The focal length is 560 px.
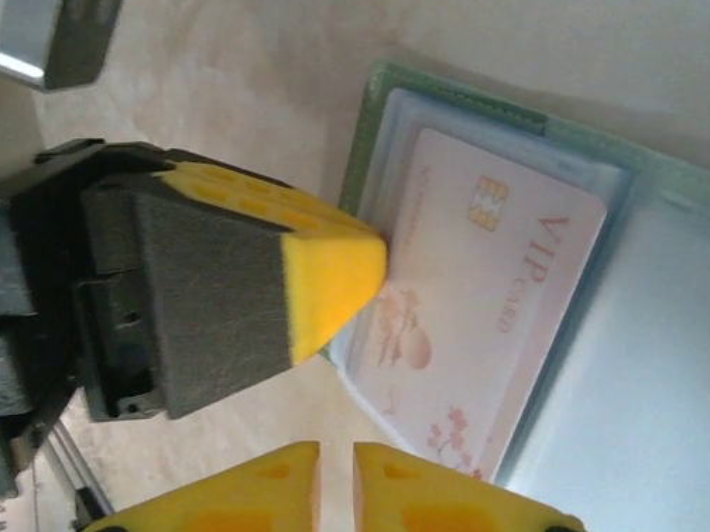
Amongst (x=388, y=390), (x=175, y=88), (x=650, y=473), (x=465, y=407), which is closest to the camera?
(x=650, y=473)

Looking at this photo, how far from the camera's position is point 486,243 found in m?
0.135

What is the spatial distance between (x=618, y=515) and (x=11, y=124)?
173 mm

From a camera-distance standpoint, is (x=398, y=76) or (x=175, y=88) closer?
(x=398, y=76)

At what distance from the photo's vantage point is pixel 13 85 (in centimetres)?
14.0

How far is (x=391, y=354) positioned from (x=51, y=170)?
102 mm

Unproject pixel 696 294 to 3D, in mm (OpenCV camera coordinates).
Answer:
(63, 5, 103)

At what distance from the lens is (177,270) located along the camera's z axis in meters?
0.126

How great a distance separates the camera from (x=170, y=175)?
0.462 feet

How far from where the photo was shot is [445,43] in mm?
154

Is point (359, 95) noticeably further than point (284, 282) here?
Yes

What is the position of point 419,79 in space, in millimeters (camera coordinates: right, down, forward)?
(19, -54, 159)

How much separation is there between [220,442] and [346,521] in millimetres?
98

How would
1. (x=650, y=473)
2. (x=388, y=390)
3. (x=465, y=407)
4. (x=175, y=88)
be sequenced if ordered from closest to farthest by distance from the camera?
1. (x=650, y=473)
2. (x=465, y=407)
3. (x=388, y=390)
4. (x=175, y=88)

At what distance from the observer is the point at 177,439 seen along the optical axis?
0.325 meters

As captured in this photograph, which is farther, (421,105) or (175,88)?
(175,88)

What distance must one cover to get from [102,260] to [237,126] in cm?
12.6

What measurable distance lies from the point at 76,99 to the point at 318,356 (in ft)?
1.028

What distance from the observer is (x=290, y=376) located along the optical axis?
22.9 centimetres

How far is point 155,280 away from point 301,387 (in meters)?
0.110

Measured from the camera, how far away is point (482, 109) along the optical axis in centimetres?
14.4

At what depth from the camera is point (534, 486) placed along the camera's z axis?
13.4 cm

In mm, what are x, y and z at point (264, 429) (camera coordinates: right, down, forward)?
(-41, 74, 249)
